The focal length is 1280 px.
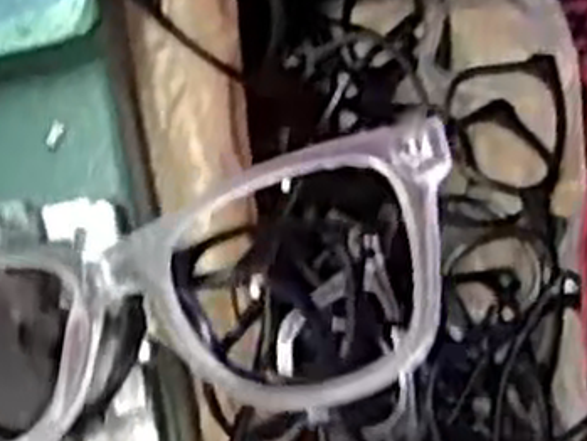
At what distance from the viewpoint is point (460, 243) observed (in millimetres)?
512

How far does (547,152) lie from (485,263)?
0.169 feet

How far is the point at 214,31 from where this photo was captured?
0.463 metres

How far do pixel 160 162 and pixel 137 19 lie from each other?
0.170 feet

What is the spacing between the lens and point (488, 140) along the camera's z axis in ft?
1.753

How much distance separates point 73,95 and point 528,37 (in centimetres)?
22.9

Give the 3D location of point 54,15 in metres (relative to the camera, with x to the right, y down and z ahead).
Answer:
(-0.074, -0.063, 0.390)

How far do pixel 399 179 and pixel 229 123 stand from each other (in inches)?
9.22

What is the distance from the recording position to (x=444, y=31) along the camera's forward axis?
559 mm

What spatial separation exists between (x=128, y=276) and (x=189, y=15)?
21.8 centimetres

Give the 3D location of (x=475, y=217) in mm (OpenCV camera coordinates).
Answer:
(71, -1, 513)

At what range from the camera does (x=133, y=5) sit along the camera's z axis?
1.474 ft

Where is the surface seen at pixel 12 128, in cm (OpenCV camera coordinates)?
(-9.4, -3.1, 42.0)

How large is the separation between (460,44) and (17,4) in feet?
0.766

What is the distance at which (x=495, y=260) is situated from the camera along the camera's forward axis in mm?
533

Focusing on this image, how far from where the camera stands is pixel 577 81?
55.0cm

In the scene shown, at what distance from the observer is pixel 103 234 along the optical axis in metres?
0.394

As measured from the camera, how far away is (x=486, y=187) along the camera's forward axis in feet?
1.684
